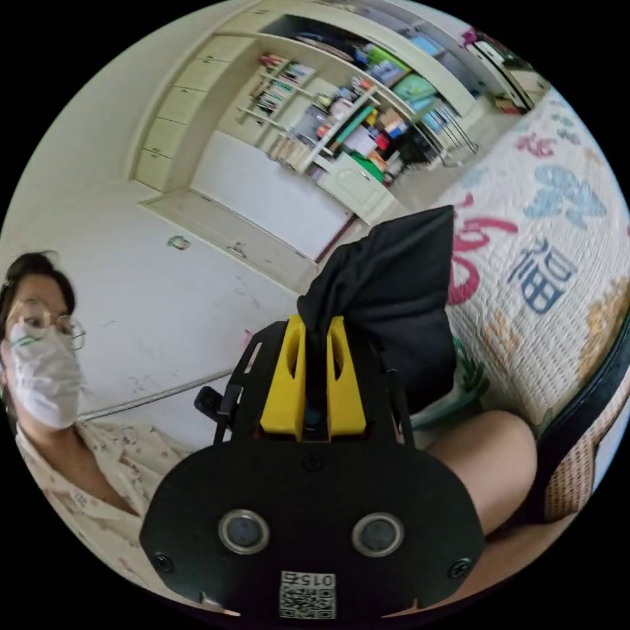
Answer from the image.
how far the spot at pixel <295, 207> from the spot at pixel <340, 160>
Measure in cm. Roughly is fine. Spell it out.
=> Ninety centimetres.
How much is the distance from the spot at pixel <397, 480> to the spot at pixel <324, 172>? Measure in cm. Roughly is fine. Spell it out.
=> Two hundred twenty-one centimetres.
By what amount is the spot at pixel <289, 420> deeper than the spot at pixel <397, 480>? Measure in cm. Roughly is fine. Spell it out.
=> Two centimetres.
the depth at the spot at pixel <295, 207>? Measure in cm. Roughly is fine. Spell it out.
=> Two hundred seventeen centimetres.
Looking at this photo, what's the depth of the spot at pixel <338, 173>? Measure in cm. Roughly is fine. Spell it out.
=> One hundred fifty-four centimetres.
